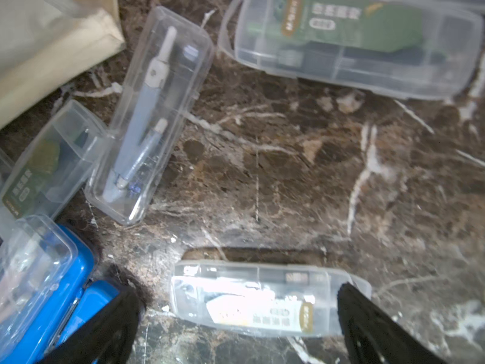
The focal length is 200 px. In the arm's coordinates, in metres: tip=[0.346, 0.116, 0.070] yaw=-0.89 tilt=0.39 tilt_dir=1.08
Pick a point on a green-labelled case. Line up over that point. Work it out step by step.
Green-labelled case: pixel (356, 41)
Where the gripper would land: (250, 243)
Offset right in the picture: about 0.059 m
Offset up in the picture: about 0.120 m
Picture right, in the arm's axes = (cos(yaw), sin(yaw)) = (cos(-0.89), sin(-0.89)) = (0.629, -0.777)
Picture up, in the arm's axes = (-sin(yaw), cos(yaw)) = (0.777, 0.629)
Move = offset right * picture right + offset up * picture up = 0.059 * (0.629, -0.777) + 0.120 * (0.777, 0.629) = (0.130, 0.030) m
New position = tip + move = (0.346, 0.116) + (0.130, 0.030) = (0.476, 0.146) m
Length of the move = sqrt(0.130^2 + 0.030^2) = 0.133 m
Lined up already (within 0.02 m)? 0.133 >= 0.02, so no
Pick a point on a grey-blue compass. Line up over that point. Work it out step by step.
Grey-blue compass: pixel (148, 116)
Where the gripper would land: (250, 243)
Offset right in the picture: about -0.072 m
Offset up in the picture: about 0.087 m
Picture right, in the arm's axes = (cos(yaw), sin(yaw)) = (cos(-0.89), sin(-0.89)) = (0.629, -0.777)
Picture up, in the arm's axes = (-sin(yaw), cos(yaw)) = (0.777, 0.629)
Move = offset right * picture right + offset up * picture up = -0.072 * (0.629, -0.777) + 0.087 * (0.777, 0.629) = (0.022, 0.111) m
New position = tip + move = (0.346, 0.116) + (0.022, 0.111) = (0.368, 0.227) m
Length of the move = sqrt(0.022^2 + 0.111^2) = 0.113 m
Lined up already (within 0.02 m)? 0.113 >= 0.02, so no
